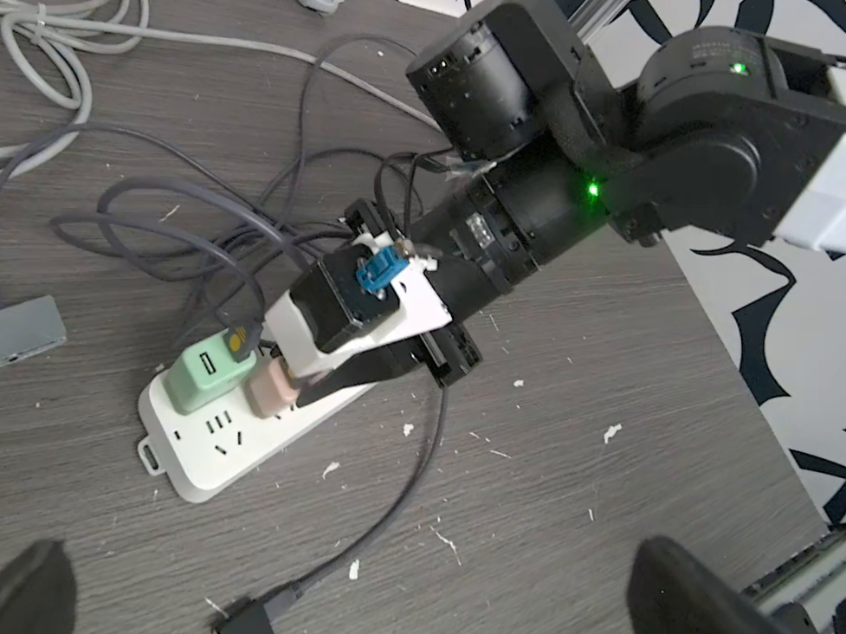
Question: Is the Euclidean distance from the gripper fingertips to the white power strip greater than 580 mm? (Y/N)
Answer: N

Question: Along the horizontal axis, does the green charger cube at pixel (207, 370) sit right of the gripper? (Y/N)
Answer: N

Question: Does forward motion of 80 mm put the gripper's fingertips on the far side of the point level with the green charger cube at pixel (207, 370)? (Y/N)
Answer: N

